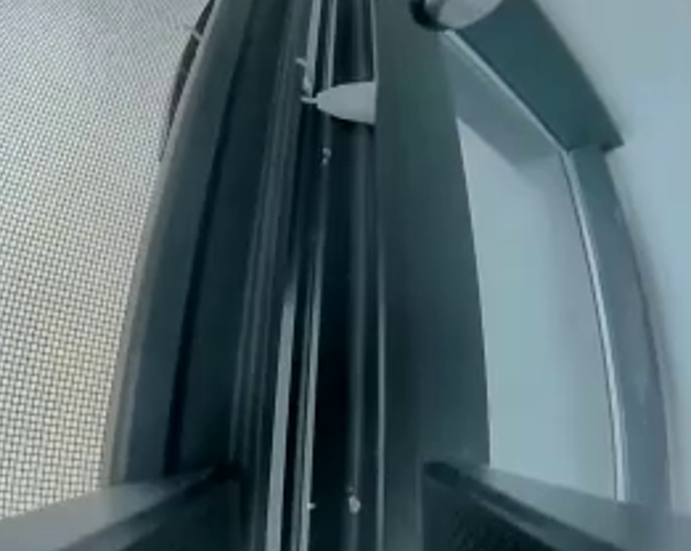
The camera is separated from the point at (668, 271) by 61 cm.
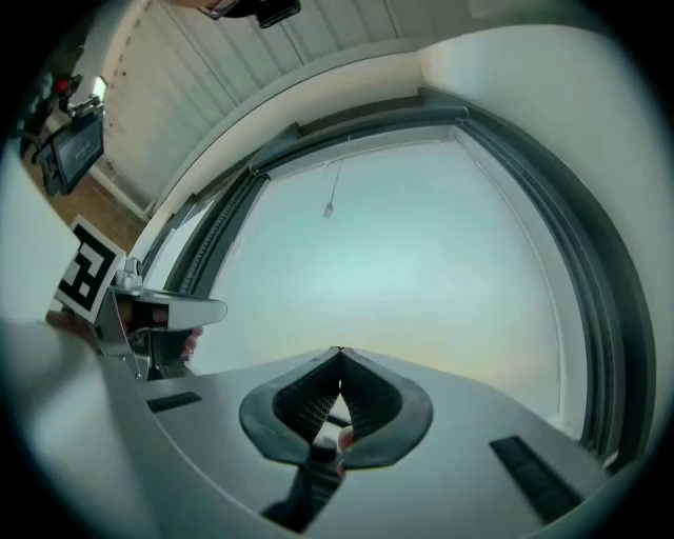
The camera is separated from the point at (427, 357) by 16 cm.
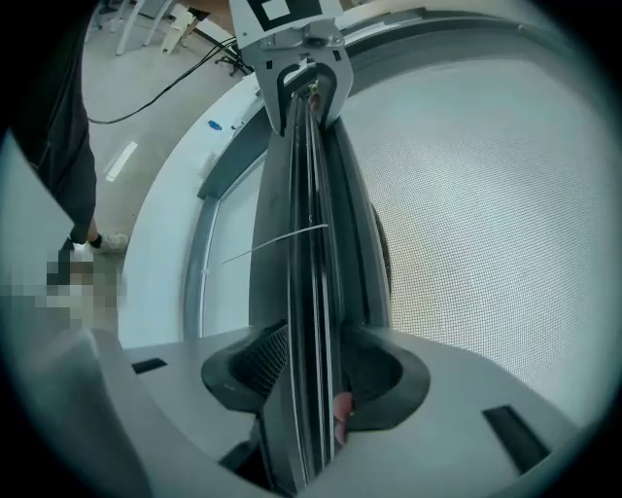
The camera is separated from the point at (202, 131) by 70 cm.
